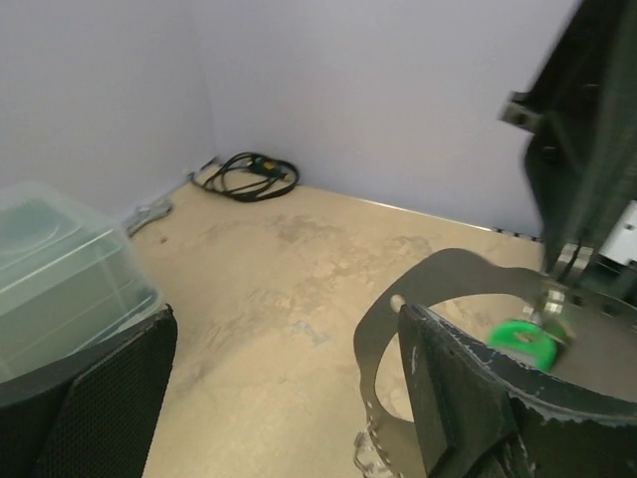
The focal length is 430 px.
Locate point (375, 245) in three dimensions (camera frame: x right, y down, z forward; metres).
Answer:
(0.097, 0.011, 0.732)

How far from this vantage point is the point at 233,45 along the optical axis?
0.865 metres

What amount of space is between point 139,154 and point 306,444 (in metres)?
0.642

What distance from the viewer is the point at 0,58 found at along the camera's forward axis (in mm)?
587

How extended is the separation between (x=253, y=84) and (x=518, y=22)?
0.507 m

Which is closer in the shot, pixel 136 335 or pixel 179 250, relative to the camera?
pixel 136 335

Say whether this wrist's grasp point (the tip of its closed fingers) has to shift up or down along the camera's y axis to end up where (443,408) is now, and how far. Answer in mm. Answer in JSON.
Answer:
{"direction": "down", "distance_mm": 19}

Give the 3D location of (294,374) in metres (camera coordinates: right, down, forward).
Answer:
(-0.030, 0.166, 0.522)

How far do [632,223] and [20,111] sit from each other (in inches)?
31.55

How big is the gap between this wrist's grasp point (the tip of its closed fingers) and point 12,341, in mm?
334

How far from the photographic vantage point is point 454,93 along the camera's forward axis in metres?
0.719

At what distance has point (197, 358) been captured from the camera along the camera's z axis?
546 mm

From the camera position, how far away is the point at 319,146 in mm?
902

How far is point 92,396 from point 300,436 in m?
0.412

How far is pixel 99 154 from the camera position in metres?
0.758

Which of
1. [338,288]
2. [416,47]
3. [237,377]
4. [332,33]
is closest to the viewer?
[237,377]

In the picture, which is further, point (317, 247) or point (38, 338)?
point (317, 247)

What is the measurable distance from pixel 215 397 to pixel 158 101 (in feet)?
1.996

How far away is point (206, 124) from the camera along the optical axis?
0.985 meters

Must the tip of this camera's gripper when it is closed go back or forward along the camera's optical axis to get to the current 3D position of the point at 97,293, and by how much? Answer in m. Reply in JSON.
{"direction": "forward", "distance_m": 0.263}

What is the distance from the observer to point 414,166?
0.824 m

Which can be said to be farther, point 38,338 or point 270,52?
point 270,52

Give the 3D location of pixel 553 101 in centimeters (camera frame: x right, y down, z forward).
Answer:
(10.2, -6.0, 18.5)

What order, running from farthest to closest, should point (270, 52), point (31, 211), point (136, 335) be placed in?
point (270, 52) → point (31, 211) → point (136, 335)

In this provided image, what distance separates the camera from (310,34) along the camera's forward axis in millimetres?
779

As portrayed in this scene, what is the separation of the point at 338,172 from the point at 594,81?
750mm

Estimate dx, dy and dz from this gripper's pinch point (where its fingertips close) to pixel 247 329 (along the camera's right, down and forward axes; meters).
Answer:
(-0.089, 0.098, 0.437)
